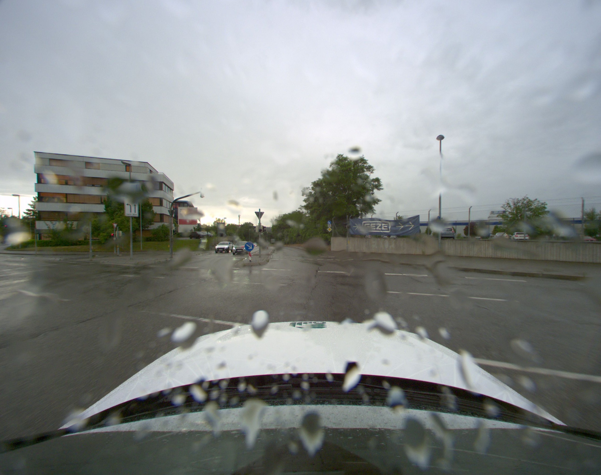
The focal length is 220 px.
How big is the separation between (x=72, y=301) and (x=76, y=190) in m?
49.8

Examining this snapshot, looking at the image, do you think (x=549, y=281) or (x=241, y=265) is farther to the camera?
(x=241, y=265)

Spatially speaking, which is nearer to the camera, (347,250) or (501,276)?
(501,276)

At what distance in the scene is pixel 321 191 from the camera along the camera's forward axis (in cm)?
2815

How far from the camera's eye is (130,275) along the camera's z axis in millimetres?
10601

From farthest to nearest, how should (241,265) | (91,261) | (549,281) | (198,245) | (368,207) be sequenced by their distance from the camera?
(198,245) > (368,207) > (91,261) > (241,265) > (549,281)

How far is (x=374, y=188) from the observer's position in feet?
86.5

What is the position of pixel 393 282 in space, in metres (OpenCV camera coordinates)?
(2.95, 1.51, 7.47)

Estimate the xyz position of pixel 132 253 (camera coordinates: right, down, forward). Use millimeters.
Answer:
(-24620, 2443, 32211)

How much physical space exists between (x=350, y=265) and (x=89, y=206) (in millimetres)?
51264

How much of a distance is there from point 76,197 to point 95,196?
278 centimetres

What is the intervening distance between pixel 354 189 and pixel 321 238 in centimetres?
887

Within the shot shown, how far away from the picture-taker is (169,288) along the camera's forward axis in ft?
25.0

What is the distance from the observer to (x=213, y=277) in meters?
9.43

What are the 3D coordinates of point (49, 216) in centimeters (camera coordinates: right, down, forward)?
(-4481, -341, 3947)

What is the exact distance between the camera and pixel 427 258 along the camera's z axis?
13680mm

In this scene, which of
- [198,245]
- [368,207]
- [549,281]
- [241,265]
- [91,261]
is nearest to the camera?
[549,281]

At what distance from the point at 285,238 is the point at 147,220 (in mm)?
41636

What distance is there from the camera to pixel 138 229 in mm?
38181

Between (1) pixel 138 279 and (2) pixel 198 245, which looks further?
(2) pixel 198 245

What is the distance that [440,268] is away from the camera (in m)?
10.6

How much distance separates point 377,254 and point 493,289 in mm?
11805

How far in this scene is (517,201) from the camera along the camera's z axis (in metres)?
57.4
